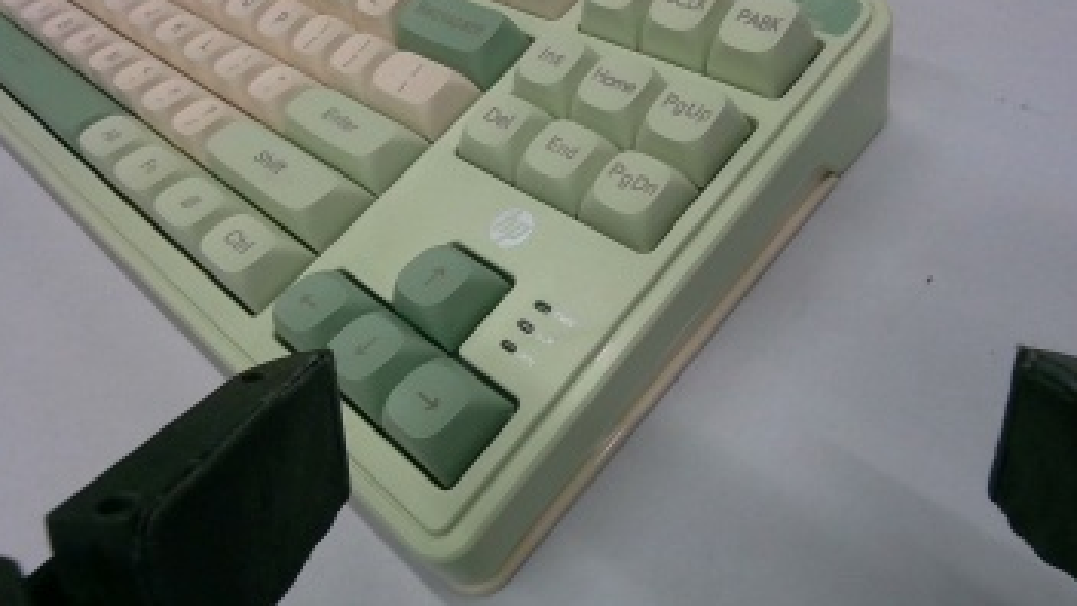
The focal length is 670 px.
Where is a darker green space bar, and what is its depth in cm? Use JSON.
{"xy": [50, 87], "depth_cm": 19.8}
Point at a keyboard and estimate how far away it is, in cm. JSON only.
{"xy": [463, 169], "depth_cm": 14.7}
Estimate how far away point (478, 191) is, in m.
0.14
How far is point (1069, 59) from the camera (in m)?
0.17
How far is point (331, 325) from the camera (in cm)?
12.6
